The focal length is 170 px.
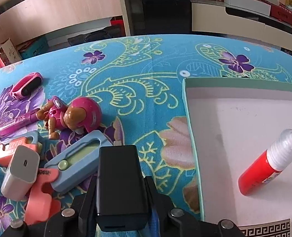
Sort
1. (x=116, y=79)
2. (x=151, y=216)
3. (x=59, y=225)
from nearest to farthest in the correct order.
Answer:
(x=59, y=225), (x=151, y=216), (x=116, y=79)

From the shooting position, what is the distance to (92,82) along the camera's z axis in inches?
9.29

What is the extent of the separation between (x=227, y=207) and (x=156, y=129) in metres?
0.106

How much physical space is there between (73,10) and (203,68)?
132.6 centimetres

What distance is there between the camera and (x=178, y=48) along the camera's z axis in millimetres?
279

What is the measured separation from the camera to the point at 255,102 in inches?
7.64

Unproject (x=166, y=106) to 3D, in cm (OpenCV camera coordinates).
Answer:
(2.4, -1.5, 20.1)

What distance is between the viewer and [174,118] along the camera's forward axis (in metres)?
0.189

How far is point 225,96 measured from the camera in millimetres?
199

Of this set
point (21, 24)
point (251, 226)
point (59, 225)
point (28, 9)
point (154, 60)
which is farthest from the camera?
point (21, 24)

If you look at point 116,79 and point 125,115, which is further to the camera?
point 116,79

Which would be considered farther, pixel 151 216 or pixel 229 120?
pixel 229 120

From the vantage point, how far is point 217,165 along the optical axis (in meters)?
0.145

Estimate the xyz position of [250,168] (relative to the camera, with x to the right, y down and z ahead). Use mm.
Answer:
(84, 36, 112)

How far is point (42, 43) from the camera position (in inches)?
52.56

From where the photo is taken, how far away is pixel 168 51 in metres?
0.273

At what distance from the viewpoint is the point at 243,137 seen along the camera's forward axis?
16.3 centimetres

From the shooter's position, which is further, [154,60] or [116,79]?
[154,60]

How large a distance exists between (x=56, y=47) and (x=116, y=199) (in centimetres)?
174.6

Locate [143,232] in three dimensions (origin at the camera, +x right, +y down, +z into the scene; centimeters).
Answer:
(0.1, 9.0, 11.3)

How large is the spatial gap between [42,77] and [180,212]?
310 mm

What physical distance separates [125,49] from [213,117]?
191 mm

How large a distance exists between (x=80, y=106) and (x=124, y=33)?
1.255 m
